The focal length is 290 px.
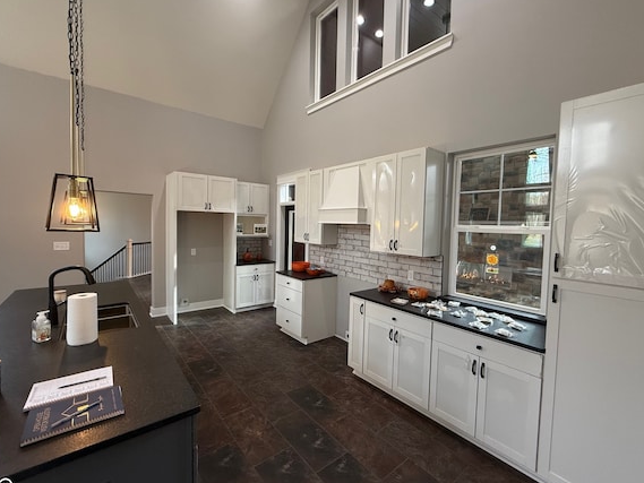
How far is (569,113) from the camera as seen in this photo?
169 centimetres

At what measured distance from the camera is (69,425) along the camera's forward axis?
41.2 inches

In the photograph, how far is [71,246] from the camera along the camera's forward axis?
4.47m

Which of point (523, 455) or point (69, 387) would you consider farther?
point (523, 455)

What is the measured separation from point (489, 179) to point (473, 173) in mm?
169

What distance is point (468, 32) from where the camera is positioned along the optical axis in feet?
8.83

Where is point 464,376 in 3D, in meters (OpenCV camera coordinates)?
(1.10, 1.03, 2.23)

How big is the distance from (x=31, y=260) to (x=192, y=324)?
2392mm

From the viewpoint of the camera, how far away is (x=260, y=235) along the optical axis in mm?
5772

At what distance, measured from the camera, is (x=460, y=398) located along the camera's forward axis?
2257mm

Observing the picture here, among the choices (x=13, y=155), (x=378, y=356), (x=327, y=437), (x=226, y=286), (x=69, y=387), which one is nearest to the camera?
(x=69, y=387)

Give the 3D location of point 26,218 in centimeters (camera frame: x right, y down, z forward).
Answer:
(-418, -32, 420)

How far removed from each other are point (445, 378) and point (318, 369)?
151cm

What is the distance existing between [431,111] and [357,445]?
125 inches

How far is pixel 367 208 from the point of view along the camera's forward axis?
11.3 feet

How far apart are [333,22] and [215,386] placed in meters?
5.33

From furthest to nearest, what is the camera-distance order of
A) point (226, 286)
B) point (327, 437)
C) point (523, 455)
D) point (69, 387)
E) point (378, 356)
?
point (226, 286), point (378, 356), point (327, 437), point (523, 455), point (69, 387)

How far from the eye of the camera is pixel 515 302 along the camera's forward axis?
2591 millimetres

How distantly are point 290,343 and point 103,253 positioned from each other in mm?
7561

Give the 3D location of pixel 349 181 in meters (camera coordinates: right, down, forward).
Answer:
(0.34, -0.75, 3.64)

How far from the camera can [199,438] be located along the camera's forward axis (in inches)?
89.0

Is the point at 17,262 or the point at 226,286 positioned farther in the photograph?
the point at 226,286

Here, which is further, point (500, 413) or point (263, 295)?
point (263, 295)
